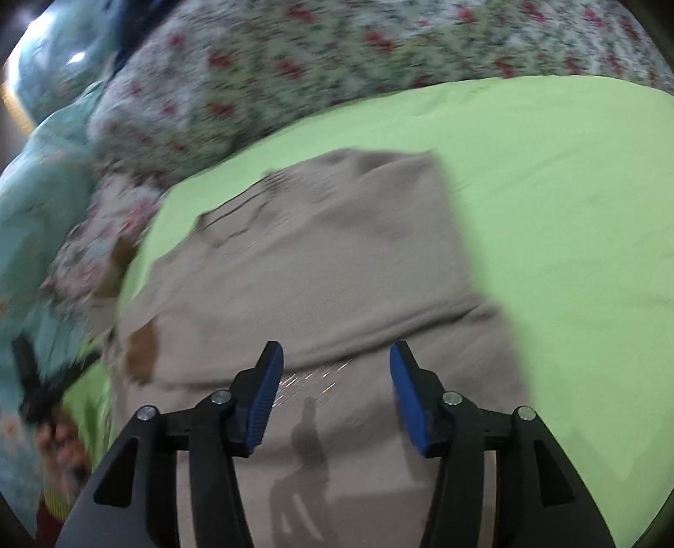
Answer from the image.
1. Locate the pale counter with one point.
This photo doesn't show any pale counter.
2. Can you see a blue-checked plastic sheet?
no
3. Give the pixel coordinates of a lime-green sheet.
(553,190)
4. The spot at (331,259) and the spot at (392,62): which one is nearer to the camera? Answer in a sentence.
Comparing the spot at (331,259) and the spot at (392,62), the smaller distance from the camera belongs to the spot at (331,259).
